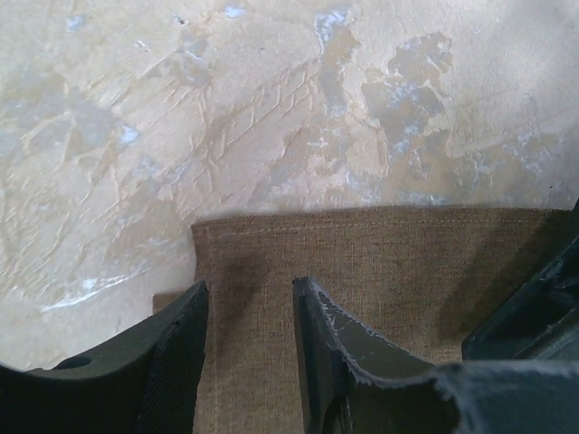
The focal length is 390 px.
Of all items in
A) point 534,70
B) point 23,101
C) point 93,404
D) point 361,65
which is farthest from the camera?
point 534,70

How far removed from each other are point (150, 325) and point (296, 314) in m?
0.076

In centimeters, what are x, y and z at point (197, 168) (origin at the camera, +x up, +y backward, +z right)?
(2.2, -17.6, -4.2)

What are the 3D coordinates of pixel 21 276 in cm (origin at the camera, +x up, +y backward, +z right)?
(-2.5, -16.0, -11.4)

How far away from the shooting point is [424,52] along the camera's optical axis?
201mm

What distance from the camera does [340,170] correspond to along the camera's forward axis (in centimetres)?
19.0

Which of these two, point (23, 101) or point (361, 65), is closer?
point (23, 101)

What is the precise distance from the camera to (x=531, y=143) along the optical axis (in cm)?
21.2

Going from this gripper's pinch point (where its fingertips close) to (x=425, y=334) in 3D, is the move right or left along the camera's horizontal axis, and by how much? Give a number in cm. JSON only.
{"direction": "right", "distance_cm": 8.0}

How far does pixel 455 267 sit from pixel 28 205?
0.657 feet

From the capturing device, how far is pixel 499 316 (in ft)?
0.558

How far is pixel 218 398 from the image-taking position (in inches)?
6.86

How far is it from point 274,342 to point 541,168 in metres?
0.170

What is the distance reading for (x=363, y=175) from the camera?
7.59 inches

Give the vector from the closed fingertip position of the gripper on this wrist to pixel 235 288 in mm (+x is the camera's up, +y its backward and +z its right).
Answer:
(-6, -29, -12)

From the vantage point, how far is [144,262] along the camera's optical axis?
0.559 feet

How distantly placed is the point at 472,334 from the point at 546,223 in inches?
2.93

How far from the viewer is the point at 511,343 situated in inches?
6.69

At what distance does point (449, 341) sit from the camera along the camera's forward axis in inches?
7.73

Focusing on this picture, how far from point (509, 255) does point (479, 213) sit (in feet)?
0.089

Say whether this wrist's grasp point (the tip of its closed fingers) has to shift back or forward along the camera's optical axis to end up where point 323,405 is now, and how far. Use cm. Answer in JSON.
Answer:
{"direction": "back", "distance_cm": 6.2}

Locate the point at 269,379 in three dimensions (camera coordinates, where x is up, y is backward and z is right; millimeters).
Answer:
(-76, -179, -10)

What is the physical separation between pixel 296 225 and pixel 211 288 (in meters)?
0.049

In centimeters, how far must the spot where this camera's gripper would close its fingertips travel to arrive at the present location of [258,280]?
3.2

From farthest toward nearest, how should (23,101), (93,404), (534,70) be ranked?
(534,70) > (23,101) > (93,404)

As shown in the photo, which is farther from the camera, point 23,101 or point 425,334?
point 425,334

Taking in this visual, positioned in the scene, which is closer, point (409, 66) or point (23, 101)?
point (23, 101)
